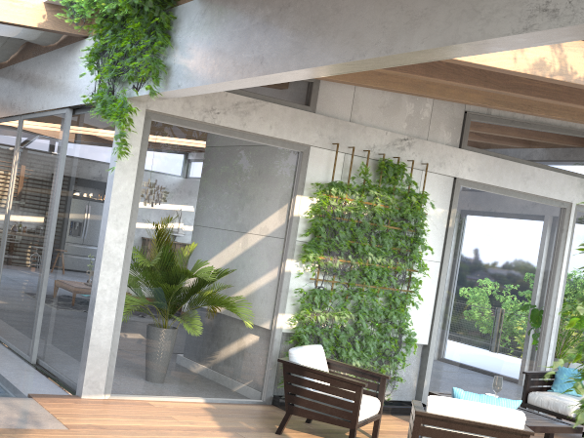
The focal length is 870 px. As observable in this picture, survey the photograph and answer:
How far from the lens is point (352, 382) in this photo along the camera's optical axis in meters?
7.19

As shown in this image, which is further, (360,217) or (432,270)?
(432,270)

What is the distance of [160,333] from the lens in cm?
804

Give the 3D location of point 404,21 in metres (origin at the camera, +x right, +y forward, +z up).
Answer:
(0.57, 4.51, 1.01)

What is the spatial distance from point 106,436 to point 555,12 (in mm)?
4459

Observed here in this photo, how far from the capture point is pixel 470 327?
10.2m

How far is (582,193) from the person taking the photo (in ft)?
36.0

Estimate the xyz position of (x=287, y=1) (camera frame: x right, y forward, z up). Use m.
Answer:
(-0.03, 5.52, 1.37)

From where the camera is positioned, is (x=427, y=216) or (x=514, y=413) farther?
(x=427, y=216)

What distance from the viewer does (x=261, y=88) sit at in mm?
8470

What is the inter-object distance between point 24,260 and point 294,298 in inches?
125

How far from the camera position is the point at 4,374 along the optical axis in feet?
27.0

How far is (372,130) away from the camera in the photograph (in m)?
9.16

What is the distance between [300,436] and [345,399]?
0.53m

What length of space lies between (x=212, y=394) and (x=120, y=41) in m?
3.45

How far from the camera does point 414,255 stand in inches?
363

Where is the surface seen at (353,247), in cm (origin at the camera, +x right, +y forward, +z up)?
(63, 899, -29)

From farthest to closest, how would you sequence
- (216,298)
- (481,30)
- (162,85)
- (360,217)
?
1. (360,217)
2. (216,298)
3. (162,85)
4. (481,30)

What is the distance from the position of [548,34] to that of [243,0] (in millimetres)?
2748

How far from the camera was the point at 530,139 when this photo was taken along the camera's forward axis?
10.5 m

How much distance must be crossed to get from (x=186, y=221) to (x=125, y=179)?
746 millimetres

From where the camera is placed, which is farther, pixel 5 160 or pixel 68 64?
pixel 5 160

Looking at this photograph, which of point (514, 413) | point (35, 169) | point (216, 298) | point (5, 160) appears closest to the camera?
point (514, 413)
